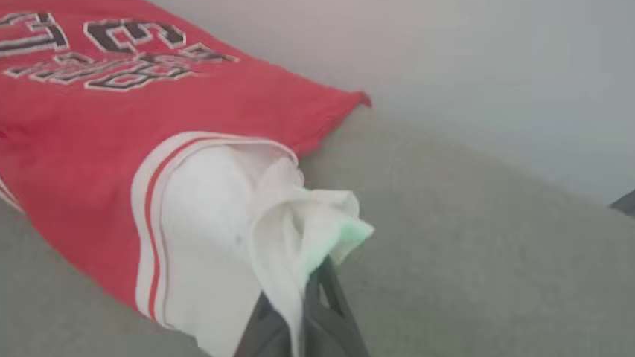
how far away is the spot at (553, 94) from the camera in this shot
Options: 385 millimetres | 220 millimetres
Answer: 385 millimetres
how far away is the spot at (282, 39) from the camera in this shot
Options: 429 millimetres | 201 millimetres
Answer: 429 millimetres
how far away is the spot at (13, 320) from the camera in this shot
Options: 189 millimetres | 411 millimetres
Answer: 189 millimetres
how far away is the spot at (557, 45) from the camera in this shot
Options: 348 millimetres | 669 millimetres
Answer: 348 millimetres
how far away is the spot at (33, 275) from the camera in this shot
Options: 329 millimetres | 203 millimetres
Answer: 203 millimetres
how far away is the spot at (384, 307) from the camera in this shot
Options: 466 millimetres | 53 millimetres | 109 millimetres | 226 millimetres
Answer: 226 millimetres
Compute the depth of the spot at (447, 309) in camera coordinates.
Options: 233 millimetres | 368 millimetres
Answer: 233 millimetres
how far apart the spot at (33, 275) and the spot at (447, 309)
Options: 1133 millimetres | 120 millimetres | 253 millimetres | 536 millimetres
Answer: 253 millimetres
